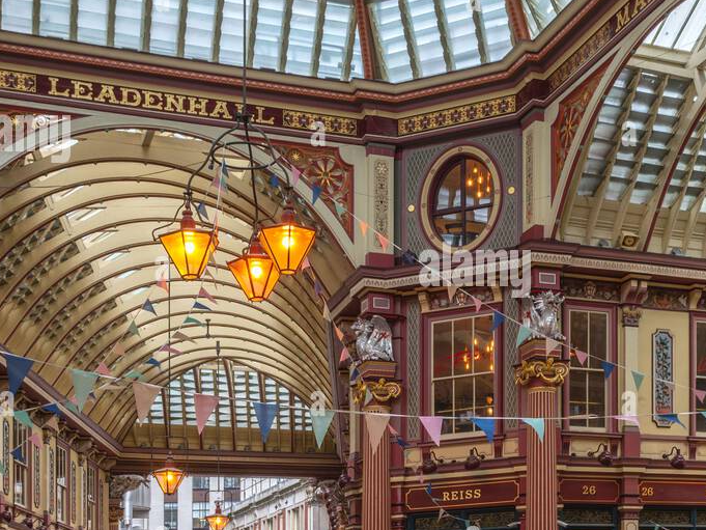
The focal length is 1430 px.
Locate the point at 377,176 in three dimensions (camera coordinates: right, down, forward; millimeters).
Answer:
(465, -1628, 26621)

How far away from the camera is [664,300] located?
2606 cm

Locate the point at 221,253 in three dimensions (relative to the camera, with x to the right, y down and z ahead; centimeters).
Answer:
(-351, -30, 3888)

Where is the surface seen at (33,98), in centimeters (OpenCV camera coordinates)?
(-541, -283, 2505)

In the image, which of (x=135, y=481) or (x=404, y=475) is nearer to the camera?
(x=404, y=475)

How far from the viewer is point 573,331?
25.2 m

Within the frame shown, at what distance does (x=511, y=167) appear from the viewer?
2570cm

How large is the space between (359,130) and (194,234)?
13.7 metres

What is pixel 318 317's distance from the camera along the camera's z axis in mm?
33572

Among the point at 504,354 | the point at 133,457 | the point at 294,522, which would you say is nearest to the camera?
the point at 504,354

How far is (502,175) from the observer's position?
84.5 feet

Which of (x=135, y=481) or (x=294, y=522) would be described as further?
(x=294, y=522)

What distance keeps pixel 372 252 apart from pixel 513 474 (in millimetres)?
4873

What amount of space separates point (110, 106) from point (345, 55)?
4.83m

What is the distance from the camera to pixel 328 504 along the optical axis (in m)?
48.2

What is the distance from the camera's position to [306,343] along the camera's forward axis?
41.2 m

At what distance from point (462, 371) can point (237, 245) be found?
13.8m

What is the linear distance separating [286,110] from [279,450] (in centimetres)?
2642

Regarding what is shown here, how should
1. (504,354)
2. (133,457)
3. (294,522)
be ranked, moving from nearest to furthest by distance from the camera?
(504,354) < (133,457) < (294,522)

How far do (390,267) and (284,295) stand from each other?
11051 mm

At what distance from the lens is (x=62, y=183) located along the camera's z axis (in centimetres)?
2838

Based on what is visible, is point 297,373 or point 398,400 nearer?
point 398,400

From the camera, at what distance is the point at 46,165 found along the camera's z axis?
85.6 ft
